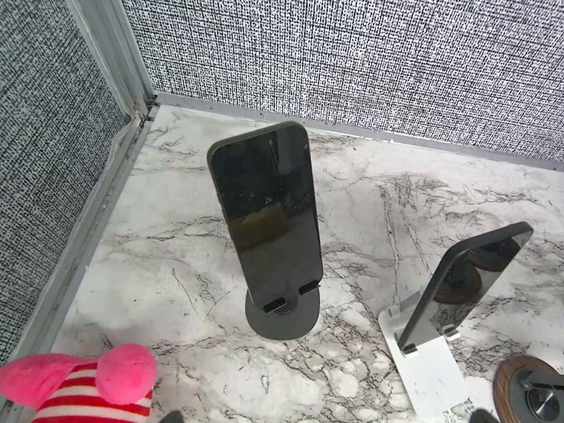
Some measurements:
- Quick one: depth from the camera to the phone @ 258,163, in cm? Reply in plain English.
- From the lens, the phone @ 258,163 is about 20.9cm away.
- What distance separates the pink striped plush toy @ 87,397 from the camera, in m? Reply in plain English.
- The camera sees the pink striped plush toy @ 87,397 at a depth of 0.226m.
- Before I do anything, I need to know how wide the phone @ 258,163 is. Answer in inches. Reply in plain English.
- The phone @ 258,163 measures 2.8in across.
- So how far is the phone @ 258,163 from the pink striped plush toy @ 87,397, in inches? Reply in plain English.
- The distance separating the phone @ 258,163 and the pink striped plush toy @ 87,397 is roughly 8.0in.
